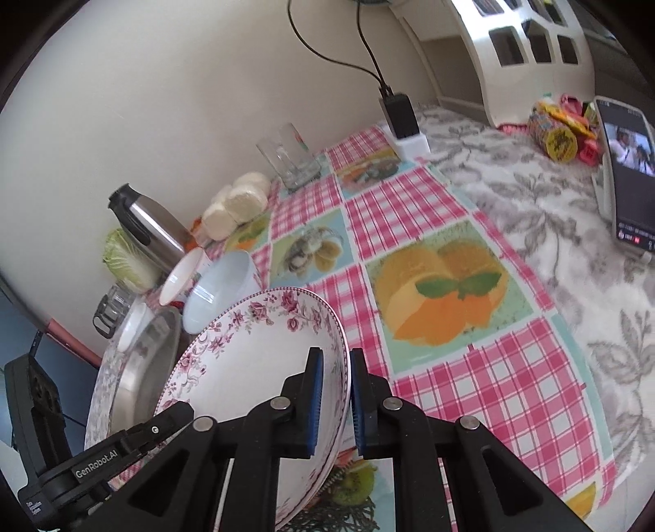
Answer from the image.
<question>Which has the lower depth value, the point at (359, 367) or the point at (312, 248)?</question>
<answer>point at (359, 367)</answer>
<question>What's the range from the camera to the point at (229, 312), in centimeters?</question>
<answer>19.3</answer>
<question>camera to the point at (357, 316) distance pls
[centimeters]</question>
<answer>21.4</answer>
<question>Distance of the point at (435, 250) relative to the point at (143, 404), in centimeters?</question>
<answer>42.4</answer>
